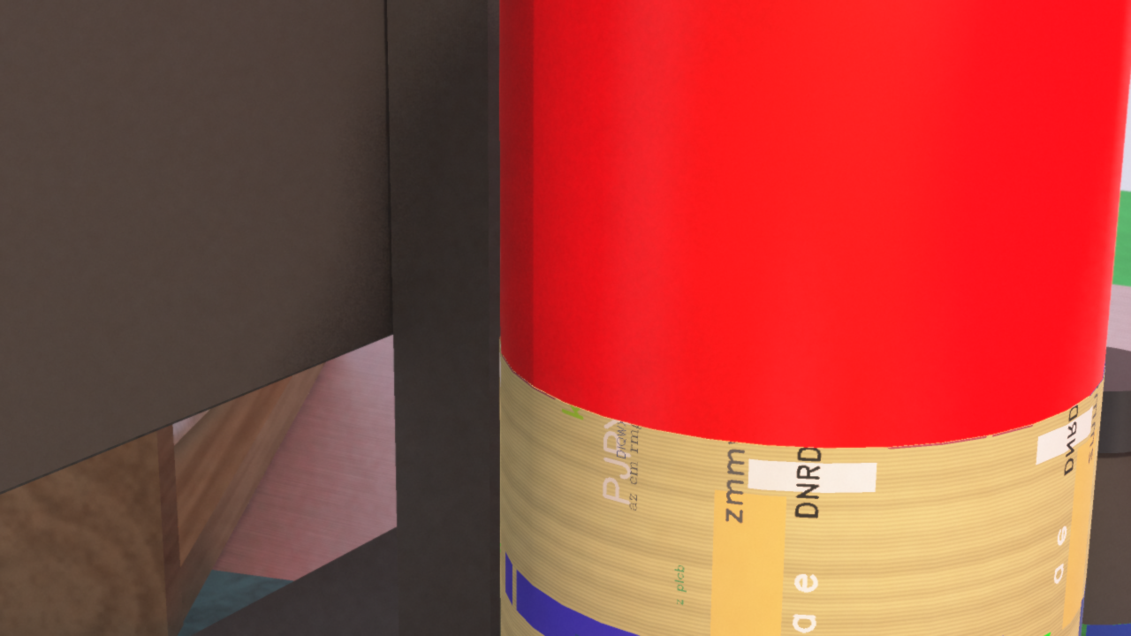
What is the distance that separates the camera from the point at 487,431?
1.404 feet

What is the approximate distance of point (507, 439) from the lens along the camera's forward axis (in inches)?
11.64

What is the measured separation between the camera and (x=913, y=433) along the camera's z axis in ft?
0.857

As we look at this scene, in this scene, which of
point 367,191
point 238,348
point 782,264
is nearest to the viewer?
point 782,264

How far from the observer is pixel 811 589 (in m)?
0.266

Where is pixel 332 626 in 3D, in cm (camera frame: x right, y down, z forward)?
(-6.1, 8.1, 53.9)

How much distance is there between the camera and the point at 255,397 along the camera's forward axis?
69.2cm

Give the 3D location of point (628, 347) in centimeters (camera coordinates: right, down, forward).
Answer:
(0.8, 0.4, 26.6)

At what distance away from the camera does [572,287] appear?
0.270 metres

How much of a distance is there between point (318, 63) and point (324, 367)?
0.381 meters

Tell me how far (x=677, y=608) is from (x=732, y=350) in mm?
37

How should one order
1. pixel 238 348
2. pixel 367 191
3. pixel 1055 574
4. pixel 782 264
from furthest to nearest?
1. pixel 367 191
2. pixel 238 348
3. pixel 1055 574
4. pixel 782 264

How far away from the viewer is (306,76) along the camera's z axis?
40.0cm

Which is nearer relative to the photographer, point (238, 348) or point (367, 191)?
point (238, 348)

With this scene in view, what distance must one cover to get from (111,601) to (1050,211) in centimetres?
34.7

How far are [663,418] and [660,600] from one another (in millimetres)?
26

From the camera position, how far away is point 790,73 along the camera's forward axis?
24.7cm

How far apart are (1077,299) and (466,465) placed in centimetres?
18.8

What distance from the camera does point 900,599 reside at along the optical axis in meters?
0.268

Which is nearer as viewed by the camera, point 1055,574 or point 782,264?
point 782,264

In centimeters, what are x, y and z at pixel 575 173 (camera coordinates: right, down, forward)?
(0.1, -1.9, 26.6)

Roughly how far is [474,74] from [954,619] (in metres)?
0.176
